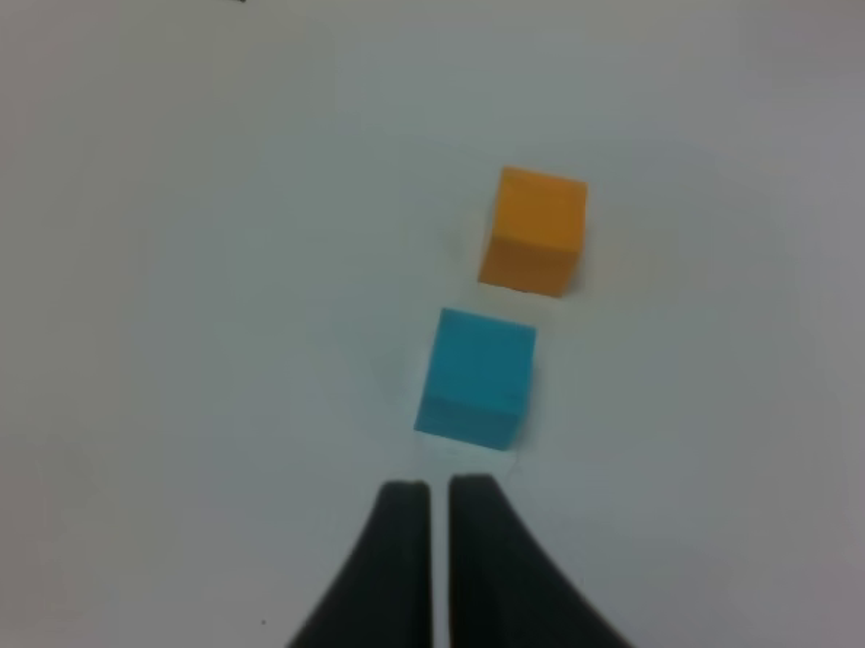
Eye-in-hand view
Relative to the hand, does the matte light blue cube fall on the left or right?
right

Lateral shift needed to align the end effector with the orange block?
right: 60mm

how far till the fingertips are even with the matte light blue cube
204mm

